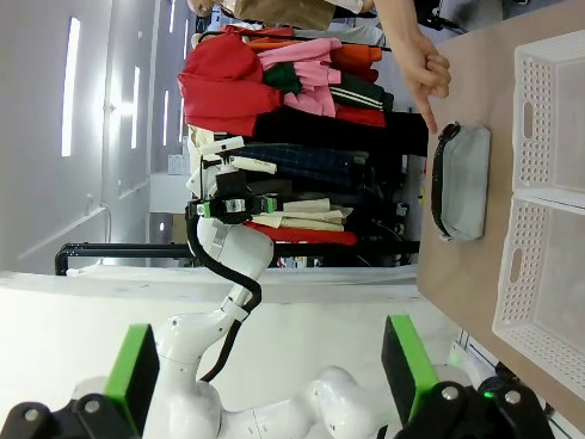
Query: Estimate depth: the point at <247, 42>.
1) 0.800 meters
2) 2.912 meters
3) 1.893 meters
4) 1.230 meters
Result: 3
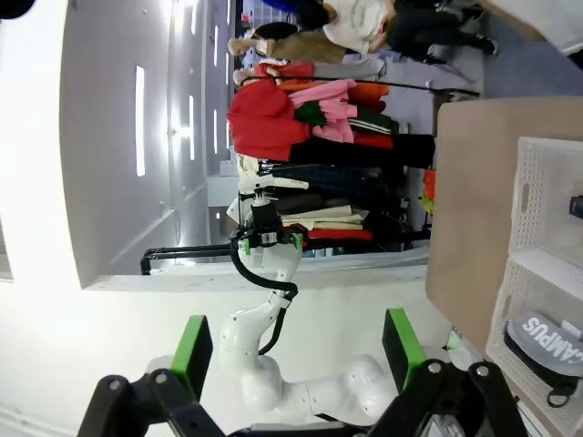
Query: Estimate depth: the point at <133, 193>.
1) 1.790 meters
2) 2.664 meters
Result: 2
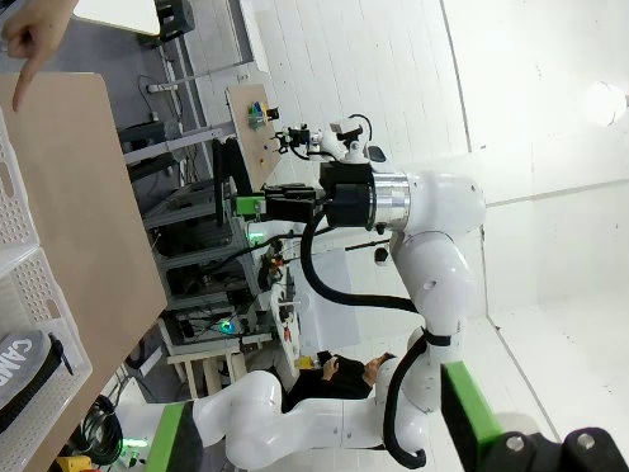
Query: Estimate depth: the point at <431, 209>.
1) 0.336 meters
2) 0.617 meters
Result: 2
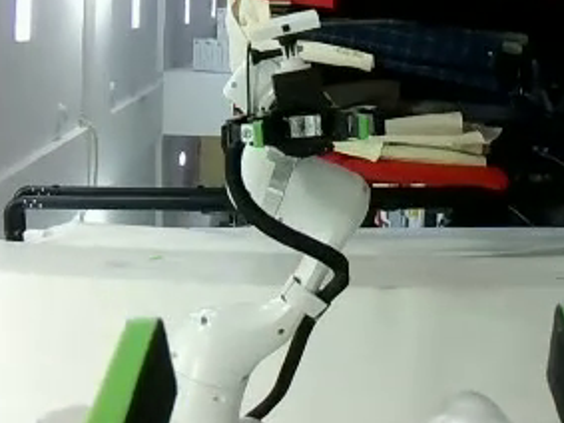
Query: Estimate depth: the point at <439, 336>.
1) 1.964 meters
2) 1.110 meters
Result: 1
